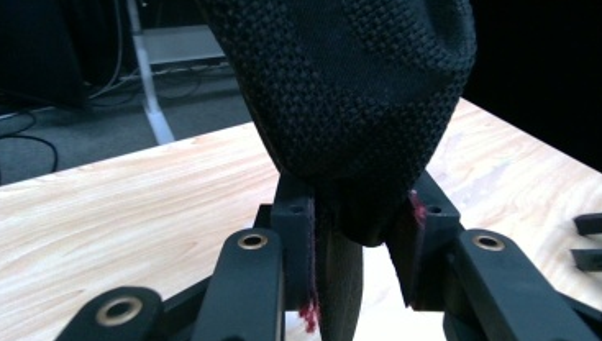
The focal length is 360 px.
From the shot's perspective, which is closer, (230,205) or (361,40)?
(361,40)

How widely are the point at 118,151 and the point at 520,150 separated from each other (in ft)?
4.801

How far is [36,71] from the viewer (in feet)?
4.620

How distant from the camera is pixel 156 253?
341mm

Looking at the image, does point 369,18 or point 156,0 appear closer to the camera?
point 369,18

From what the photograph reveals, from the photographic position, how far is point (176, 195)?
0.401 meters

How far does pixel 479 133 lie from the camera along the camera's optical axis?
55.0 cm

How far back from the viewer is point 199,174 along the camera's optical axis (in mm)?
431

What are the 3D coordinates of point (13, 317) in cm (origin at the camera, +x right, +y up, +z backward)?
(-22.5, -11.5, -28.7)

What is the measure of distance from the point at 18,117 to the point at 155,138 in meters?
0.639

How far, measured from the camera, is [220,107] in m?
1.795

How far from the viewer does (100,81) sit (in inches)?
70.24

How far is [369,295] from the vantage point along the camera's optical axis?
1.048ft

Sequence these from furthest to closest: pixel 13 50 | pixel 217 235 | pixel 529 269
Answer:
pixel 13 50 → pixel 217 235 → pixel 529 269

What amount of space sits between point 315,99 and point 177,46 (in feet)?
5.764

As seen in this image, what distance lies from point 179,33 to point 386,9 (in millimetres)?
1756

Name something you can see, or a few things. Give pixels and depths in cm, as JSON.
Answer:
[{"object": "bag", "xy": [353, 76], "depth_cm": 6.7}]

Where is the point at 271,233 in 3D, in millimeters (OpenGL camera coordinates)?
(-6, -13, -74)
